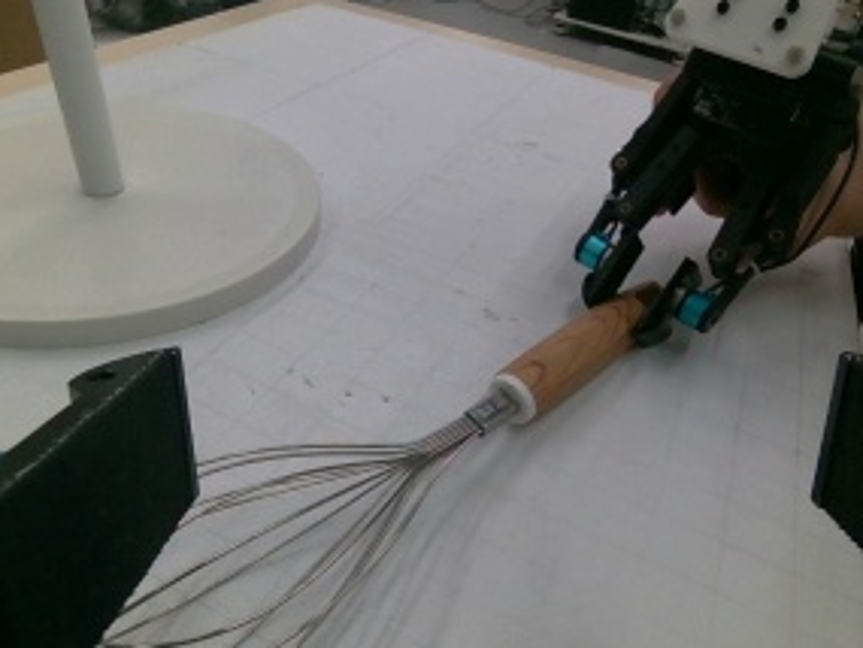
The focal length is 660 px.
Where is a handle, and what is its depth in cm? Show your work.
Location: (561, 364)
Opposite edges: (566, 326), (597, 371)
Size in the image = √((597 − 566)² + (371 − 326)²) = 55 px
Actual size ≈ 2.1 cm
Distance from the camera = focal length × actual size / size in the image = 660 × 2.1 / 55 = 25.2 cm
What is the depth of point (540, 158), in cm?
43.9
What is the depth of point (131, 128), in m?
0.370
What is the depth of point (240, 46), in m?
0.532
